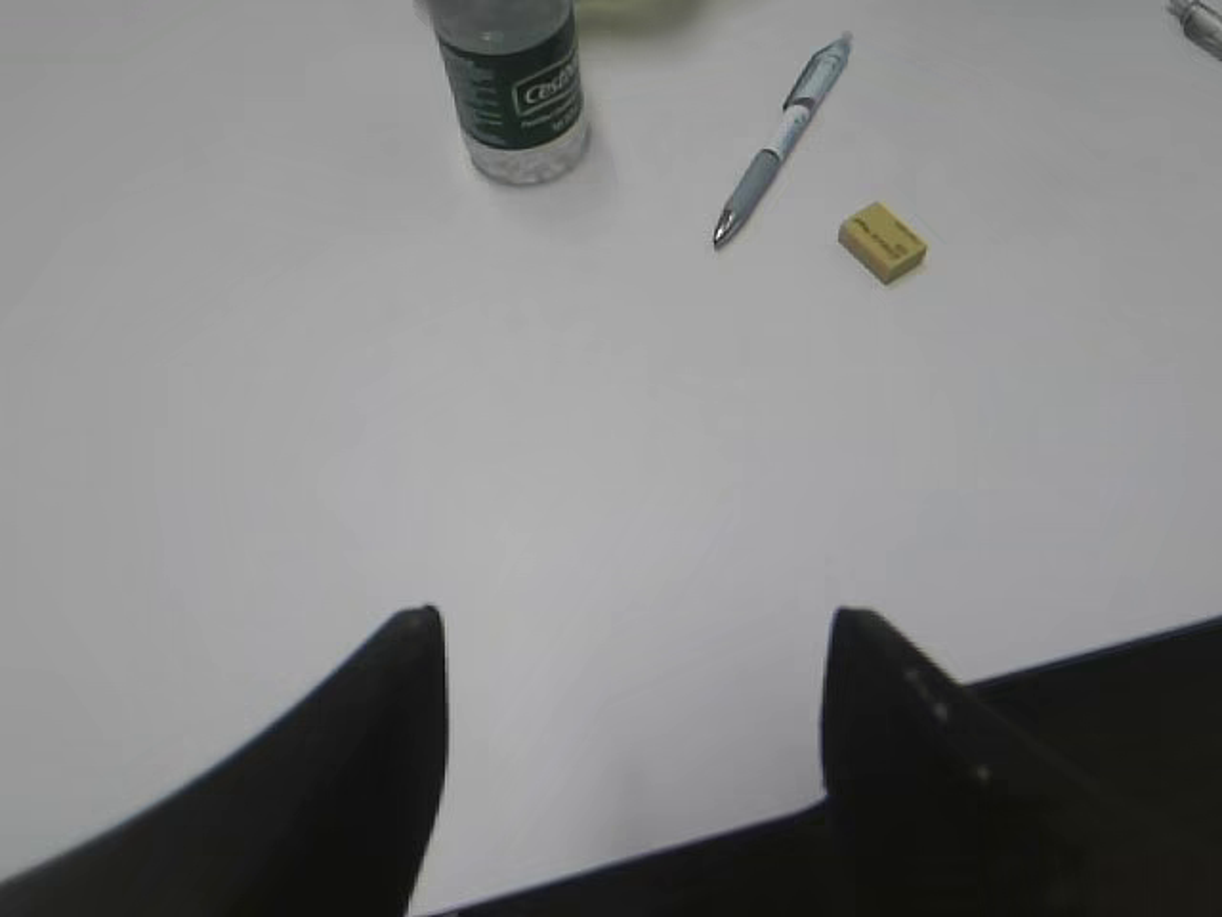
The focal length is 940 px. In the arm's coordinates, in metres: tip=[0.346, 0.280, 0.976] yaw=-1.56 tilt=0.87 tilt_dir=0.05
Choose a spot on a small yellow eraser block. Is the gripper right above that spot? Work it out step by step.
Small yellow eraser block: pixel (875, 237)
Where the gripper would land: (644, 846)
Error right in the picture ≈ 0.101 m
Error up in the picture ≈ 0.238 m
Picture right, in the arm's axes = (cos(yaw), sin(yaw)) = (cos(-1.56), sin(-1.56)) = (0.011, -1.000)
Picture up, in the arm's axes = (-sin(yaw), cos(yaw)) = (1.000, 0.011)
Move = error right × picture right + error up × picture up = 0.101 × (0.011, -1.000) + 0.238 × (1.000, 0.011) = (0.239, -0.098) m
New position = tip + move = (0.346, 0.280) + (0.239, -0.098) = (0.585, 0.182) m
Length of the move = √(0.239² + (-0.098)²) = 0.258 m
Lined up (within 0.02 m)? 0.258 ≥ 0.02, so no
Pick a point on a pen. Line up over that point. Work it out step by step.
Pen: pixel (821, 75)
Where the gripper would land: (644, 846)
Error right in the picture ≈ 0.087 m
Error up in the picture ≈ 0.339 m
Picture right, in the arm's axes = (cos(yaw), sin(yaw)) = (cos(-1.56), sin(-1.56)) = (0.011, -1.000)
Picture up, in the arm's axes = (-sin(yaw), cos(yaw)) = (1.000, 0.011)
Move = error right × picture right + error up × picture up = 0.087 × (0.011, -1.000) + 0.339 × (1.000, 0.011) = (0.340, -0.083) m
New position = tip + move = (0.346, 0.280) + (0.340, -0.083) = (0.686, 0.197) m
Length of the move = √(0.340² + (-0.083)²) = 0.350 m
Lined up already (within 0.02 m)? 0.350 ≥ 0.02, so no
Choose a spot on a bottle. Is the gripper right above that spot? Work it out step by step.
Bottle: pixel (506, 48)
Where the gripper would land: (644, 846)
Error right in the picture ≈ -0.052 m
Error up in the picture ≈ 0.281 m
Picture right, in the arm's axes = (cos(yaw), sin(yaw)) = (cos(-1.56), sin(-1.56)) = (0.011, -1.000)
Picture up, in the arm's axes = (-sin(yaw), cos(yaw)) = (1.000, 0.011)
Move = error right × picture right + error up × picture up = -0.052 × (0.011, -1.000) + 0.281 × (1.000, 0.011) = (0.280, 0.055) m
New position = tip + move = (0.346, 0.280) + (0.280, 0.055) = (0.626, 0.335) m
Length of the move = √(0.280² + 0.055²) = 0.285 m
Lined up (within 0.02 m)? 0.285 ≥ 0.02, so no
